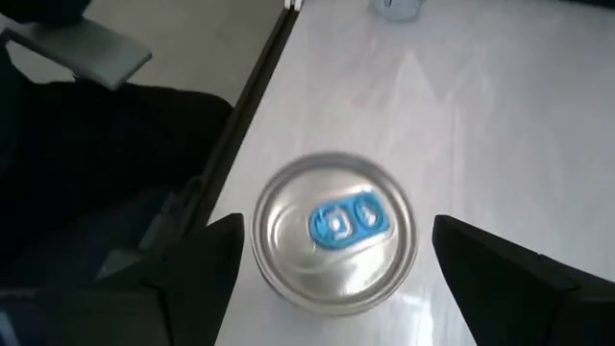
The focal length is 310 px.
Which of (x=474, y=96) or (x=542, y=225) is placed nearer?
(x=542, y=225)

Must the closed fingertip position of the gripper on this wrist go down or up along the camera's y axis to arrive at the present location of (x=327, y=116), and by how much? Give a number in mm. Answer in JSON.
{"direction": "up", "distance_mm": 71}

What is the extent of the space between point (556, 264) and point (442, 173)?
19.7 centimetres

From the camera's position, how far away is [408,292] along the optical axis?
0.216 metres

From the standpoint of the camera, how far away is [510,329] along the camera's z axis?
0.070m

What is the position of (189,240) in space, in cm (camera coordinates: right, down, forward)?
(-3.2, 1.7, 8.1)

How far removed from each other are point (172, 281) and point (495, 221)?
0.248 m

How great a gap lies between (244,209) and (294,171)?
0.490ft

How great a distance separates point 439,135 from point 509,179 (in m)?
0.066

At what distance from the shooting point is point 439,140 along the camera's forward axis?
272 millimetres

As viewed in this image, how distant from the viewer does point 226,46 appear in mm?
319

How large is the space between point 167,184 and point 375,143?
0.563 feet

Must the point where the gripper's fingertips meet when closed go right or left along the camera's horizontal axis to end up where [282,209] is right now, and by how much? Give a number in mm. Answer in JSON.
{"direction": "left", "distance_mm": 19}

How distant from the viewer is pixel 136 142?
25.8cm

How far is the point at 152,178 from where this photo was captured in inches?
9.60

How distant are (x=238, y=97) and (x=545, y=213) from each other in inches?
10.83

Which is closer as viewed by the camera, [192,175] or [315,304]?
[315,304]

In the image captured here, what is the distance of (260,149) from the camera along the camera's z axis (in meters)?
0.263

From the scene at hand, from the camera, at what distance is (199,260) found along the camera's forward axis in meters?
0.073

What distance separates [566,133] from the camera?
0.279m

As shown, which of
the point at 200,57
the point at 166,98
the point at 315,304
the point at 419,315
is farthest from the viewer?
the point at 200,57

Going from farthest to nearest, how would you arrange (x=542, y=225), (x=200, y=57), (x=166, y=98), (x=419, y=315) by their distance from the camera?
(x=200, y=57), (x=166, y=98), (x=542, y=225), (x=419, y=315)

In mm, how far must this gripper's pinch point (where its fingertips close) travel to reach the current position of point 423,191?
162

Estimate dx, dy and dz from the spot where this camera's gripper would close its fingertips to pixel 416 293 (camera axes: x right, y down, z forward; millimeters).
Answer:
(63, 64, 106)

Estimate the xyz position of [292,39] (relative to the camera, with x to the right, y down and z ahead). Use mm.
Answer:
(-19, -140, 322)

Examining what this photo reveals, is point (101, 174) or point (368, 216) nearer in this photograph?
point (368, 216)

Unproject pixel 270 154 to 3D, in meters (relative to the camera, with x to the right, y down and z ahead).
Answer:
(-0.034, -0.018, 0.261)
